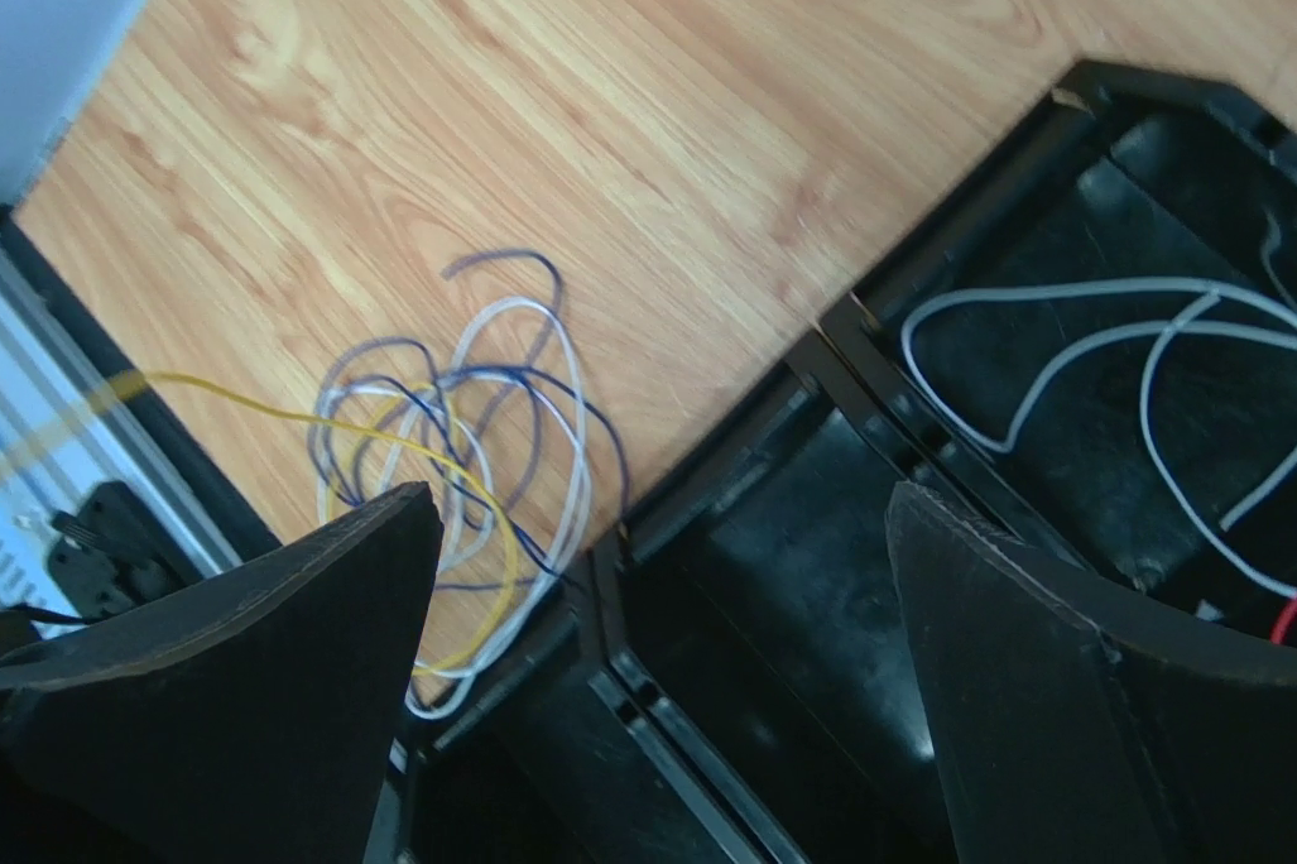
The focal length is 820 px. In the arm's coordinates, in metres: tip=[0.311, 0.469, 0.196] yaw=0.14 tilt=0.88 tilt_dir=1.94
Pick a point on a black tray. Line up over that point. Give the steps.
Black tray: pixel (965, 198)
Where the gripper would land: (776, 442)
Error right in the image ~ 0.062 m
Error up in the image ~ 0.081 m
Image right, in the arm's axes = (cos(yaw), sin(yaw)) = (cos(0.14), sin(0.14)) = (0.990, 0.140)
Image up, in the arm's axes = (-sin(yaw), cos(yaw)) = (-0.140, 0.990)
Move = error right * image right + error up * image up = 0.062 * (0.990, 0.140) + 0.081 * (-0.140, 0.990) = (0.050, 0.089) m
Goal = tip + move = (0.311, 0.469) + (0.050, 0.089) = (0.361, 0.558) m
Distance to move = sqrt(0.050**2 + 0.089**2) = 0.102 m
Lined up to begin with (within 0.02 m)? 0.102 >= 0.02, so no
